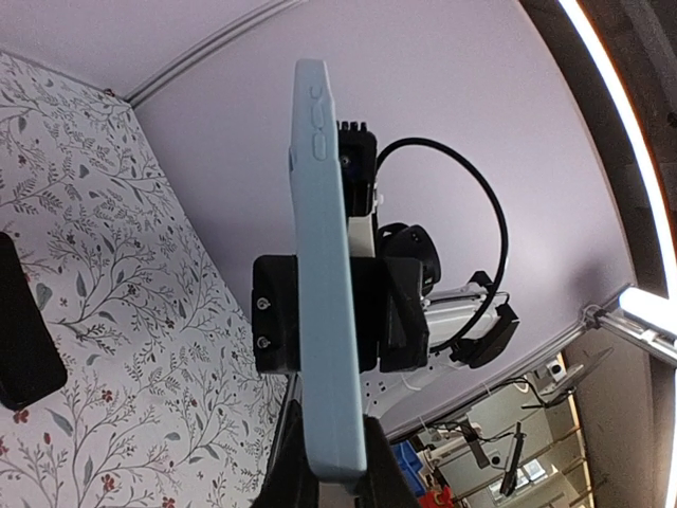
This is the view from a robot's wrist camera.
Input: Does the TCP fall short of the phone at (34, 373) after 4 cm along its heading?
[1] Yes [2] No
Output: 1
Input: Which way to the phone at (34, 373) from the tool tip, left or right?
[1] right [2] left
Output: 2
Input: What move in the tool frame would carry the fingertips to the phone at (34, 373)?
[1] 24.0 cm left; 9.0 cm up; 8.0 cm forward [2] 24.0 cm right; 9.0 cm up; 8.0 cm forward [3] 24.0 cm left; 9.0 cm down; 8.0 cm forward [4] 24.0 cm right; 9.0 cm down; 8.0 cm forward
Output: 3
